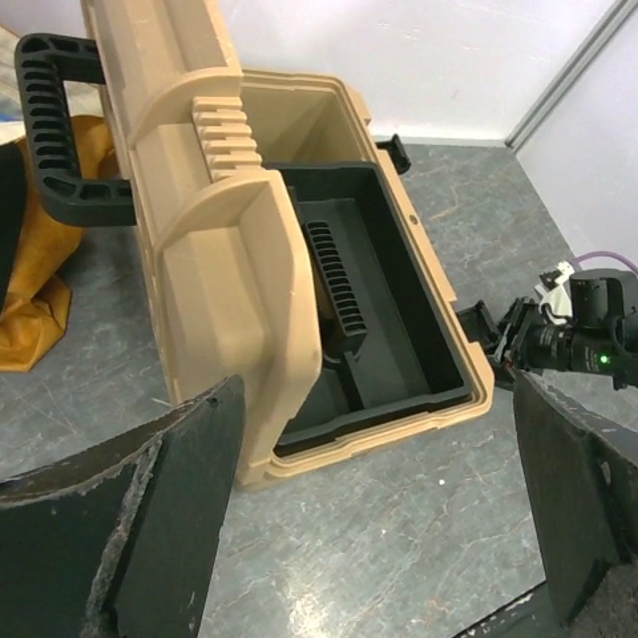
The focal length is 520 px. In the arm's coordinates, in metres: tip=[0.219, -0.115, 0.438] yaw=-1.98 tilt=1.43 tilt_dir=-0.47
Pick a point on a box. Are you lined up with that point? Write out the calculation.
Box: pixel (391, 346)
Going straight down, the gripper lands at: (201, 565)
Error right in the picture: about 0.139 m
Error up in the picture: about 0.199 m
Picture right, in the arm's axes = (cos(yaw), sin(yaw)) = (cos(-1.98), sin(-1.98)) = (-0.398, -0.917)
Picture up, in the arm's axes = (-sin(yaw), cos(yaw)) = (0.917, -0.398)
Move = error right * picture right + error up * picture up = 0.139 * (-0.398, -0.917) + 0.199 * (0.917, -0.398) = (0.127, -0.207) m
Target = tip + move = (0.219, -0.115) + (0.127, -0.207) = (0.346, -0.322) m
Length of the move = sqrt(0.127^2 + (-0.207)^2) = 0.243 m
Lined up (within 0.02 m)? 0.243 >= 0.02, so no
